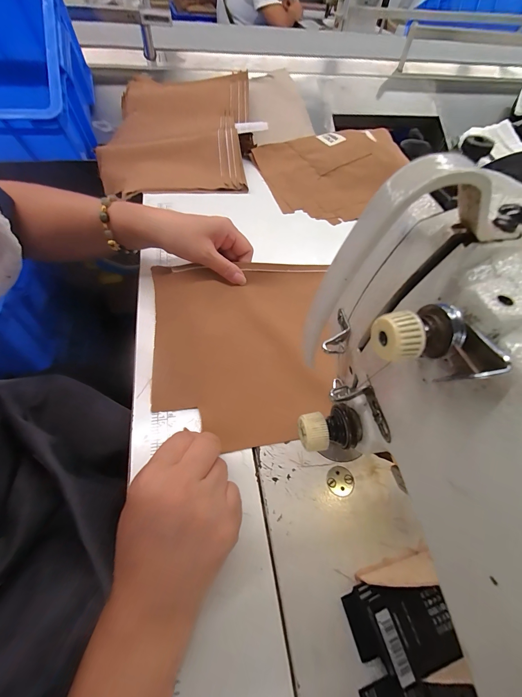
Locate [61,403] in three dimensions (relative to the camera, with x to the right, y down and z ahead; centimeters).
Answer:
(-25.9, 7.2, 37.1)

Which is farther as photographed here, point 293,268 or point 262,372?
point 293,268

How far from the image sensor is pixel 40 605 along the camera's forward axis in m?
0.304

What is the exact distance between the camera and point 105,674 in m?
0.151

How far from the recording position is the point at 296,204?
0.507 m

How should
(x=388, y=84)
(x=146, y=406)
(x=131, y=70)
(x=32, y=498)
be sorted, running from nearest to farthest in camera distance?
1. (x=146, y=406)
2. (x=32, y=498)
3. (x=131, y=70)
4. (x=388, y=84)

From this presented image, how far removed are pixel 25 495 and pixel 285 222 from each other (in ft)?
1.730

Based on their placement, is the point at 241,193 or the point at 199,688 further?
the point at 241,193

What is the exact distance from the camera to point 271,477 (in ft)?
0.846

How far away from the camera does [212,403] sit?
289mm

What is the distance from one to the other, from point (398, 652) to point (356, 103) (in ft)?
3.606

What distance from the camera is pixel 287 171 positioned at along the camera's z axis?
0.547m

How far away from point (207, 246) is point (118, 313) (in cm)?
66.4

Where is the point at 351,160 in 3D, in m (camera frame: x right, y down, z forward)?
(0.170, -0.355, 0.537)

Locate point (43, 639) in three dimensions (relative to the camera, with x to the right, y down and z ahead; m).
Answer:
(-0.228, 0.305, 0.298)

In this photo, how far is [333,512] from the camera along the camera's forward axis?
245 mm

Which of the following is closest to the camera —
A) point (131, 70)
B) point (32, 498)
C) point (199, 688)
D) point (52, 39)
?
point (199, 688)

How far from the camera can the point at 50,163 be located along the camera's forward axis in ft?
1.789

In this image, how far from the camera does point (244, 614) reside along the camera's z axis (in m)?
0.206

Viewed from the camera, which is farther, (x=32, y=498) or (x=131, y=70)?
(x=131, y=70)

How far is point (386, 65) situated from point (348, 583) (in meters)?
1.196

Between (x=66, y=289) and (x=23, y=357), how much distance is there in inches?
12.10

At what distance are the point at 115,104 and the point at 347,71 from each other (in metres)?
0.663
